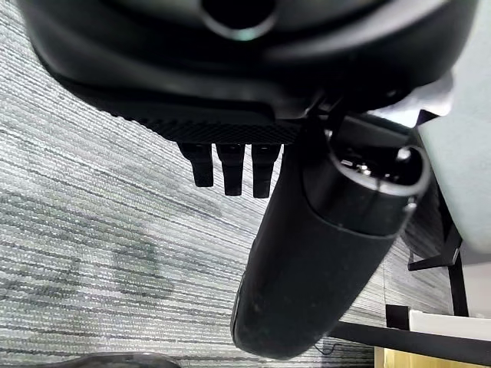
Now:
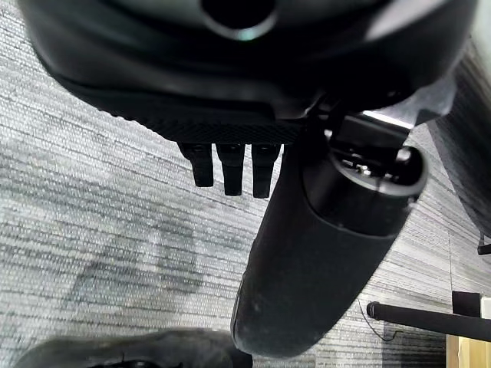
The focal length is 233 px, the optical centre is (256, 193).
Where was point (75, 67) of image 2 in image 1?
on the gripper
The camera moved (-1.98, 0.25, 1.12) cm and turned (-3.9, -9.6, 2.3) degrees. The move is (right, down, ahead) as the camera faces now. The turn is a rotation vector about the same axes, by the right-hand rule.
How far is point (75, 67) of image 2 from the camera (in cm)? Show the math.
Match in image 1: it moves with the camera, so can't triangulate
Depth ~ 4.8 cm
